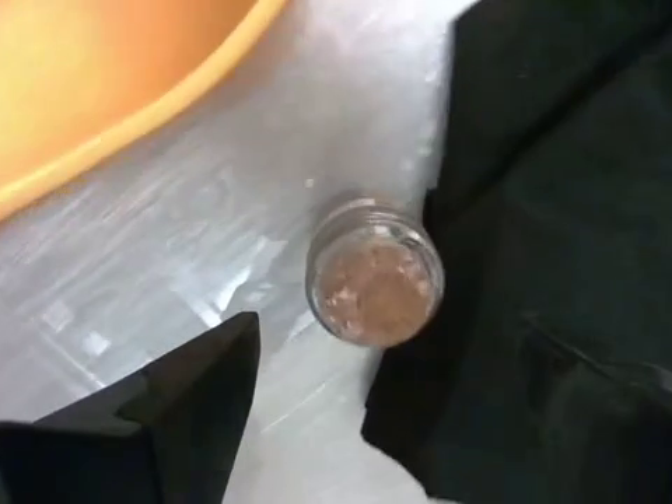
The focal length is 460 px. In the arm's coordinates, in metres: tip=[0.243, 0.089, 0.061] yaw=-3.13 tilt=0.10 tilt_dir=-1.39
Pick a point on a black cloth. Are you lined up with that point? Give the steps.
Black cloth: at (629, 212)
Going straight down, the gripper lands at: (387, 308)
Gap right in the picture: about 0.075 m
Gap up in the picture: about 0.024 m
Picture right, in the arm's axes = (cos(yaw), sin(yaw)) = (cos(-3.13), sin(-3.13)) = (-1.000, -0.012)
Picture up, in the arm's axes = (-sin(yaw), cos(yaw)) = (0.012, -1.000)
Move = gap right * picture right + gap up * picture up = 0.075 * (-1.000, -0.012) + 0.024 * (0.012, -1.000) = (-0.075, -0.025) m
New position = tip + move = (0.243, 0.089) + (-0.075, -0.025) = (0.168, 0.064) m
Distance to move = sqrt((-0.075)^2 + (-0.025)^2) = 0.079 m
Lined up (within 0.02 m)? 0.079 >= 0.02, so no
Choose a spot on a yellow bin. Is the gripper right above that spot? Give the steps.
Yellow bin: at (39, 100)
Going straight down, the gripper lands at: (387, 308)
Gap right in the picture: about -0.124 m
Gap up in the picture: about 0.061 m
Picture right, in the arm's axes = (cos(yaw), sin(yaw)) = (cos(-3.13), sin(-3.13)) = (-1.000, -0.012)
Picture up, in the arm's axes = (-sin(yaw), cos(yaw)) = (0.012, -1.000)
Move = gap right * picture right + gap up * picture up = -0.124 * (-1.000, -0.012) + 0.061 * (0.012, -1.000) = (0.125, -0.060) m
New position = tip + move = (0.243, 0.089) + (0.125, -0.060) = (0.368, 0.029) m
Distance to move = sqrt(0.125^2 + (-0.060)^2) = 0.139 m
Lined up (within 0.02 m)? 0.139 >= 0.02, so no
